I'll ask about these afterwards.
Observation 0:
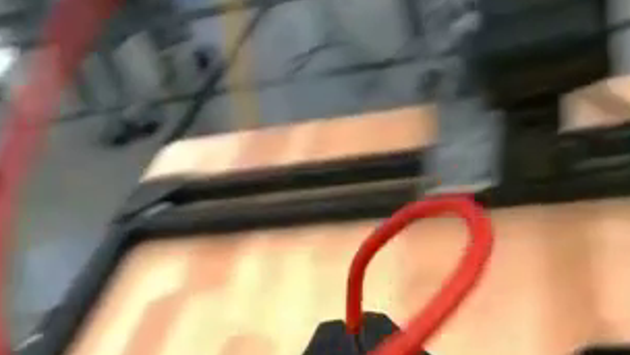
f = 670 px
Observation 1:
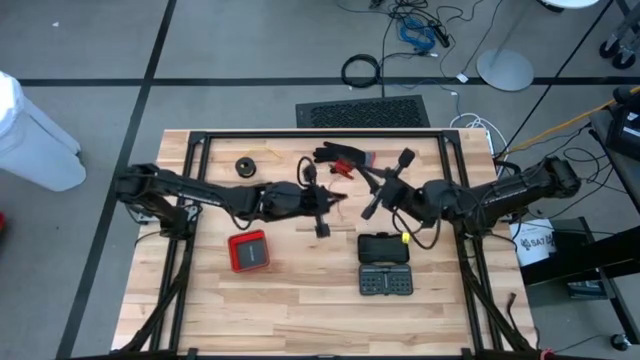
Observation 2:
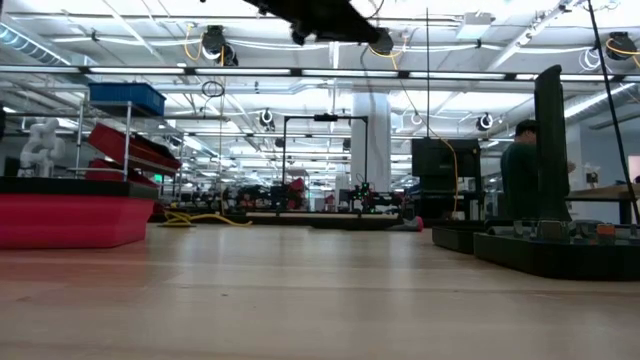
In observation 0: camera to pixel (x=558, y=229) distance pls 488 mm
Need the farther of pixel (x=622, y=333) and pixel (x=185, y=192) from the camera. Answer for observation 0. Pixel (x=185, y=192)
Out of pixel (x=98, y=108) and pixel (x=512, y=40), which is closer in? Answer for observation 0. Pixel (x=512, y=40)
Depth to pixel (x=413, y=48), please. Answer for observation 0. 2279 mm
